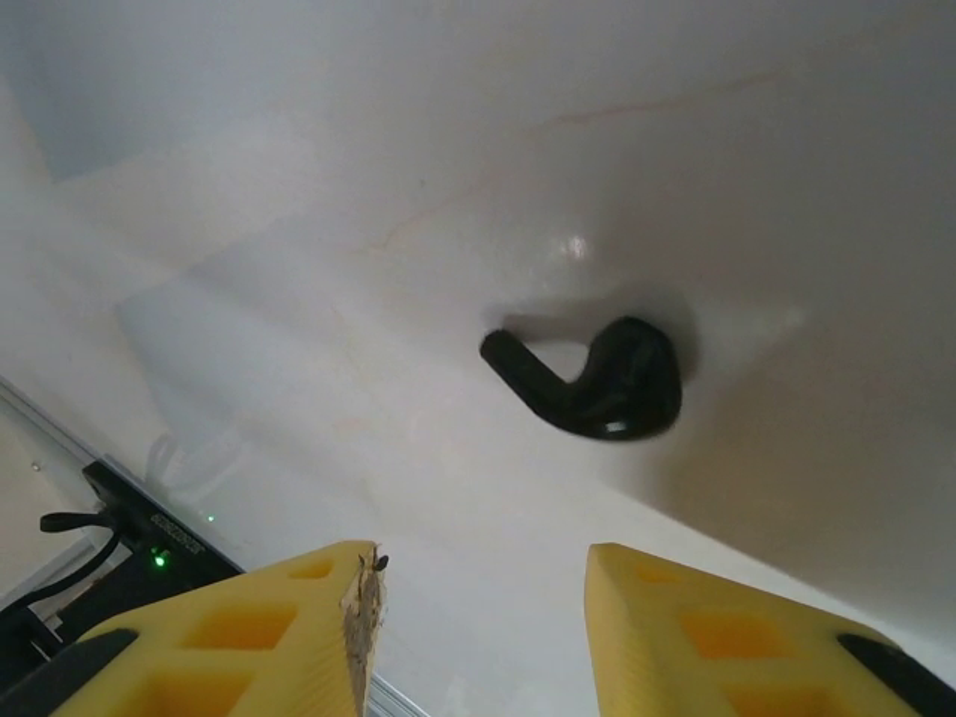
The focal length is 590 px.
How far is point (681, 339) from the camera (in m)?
0.08
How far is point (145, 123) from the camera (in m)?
0.13
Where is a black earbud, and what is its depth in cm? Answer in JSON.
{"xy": [625, 395], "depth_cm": 7.7}
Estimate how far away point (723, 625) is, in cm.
7.0
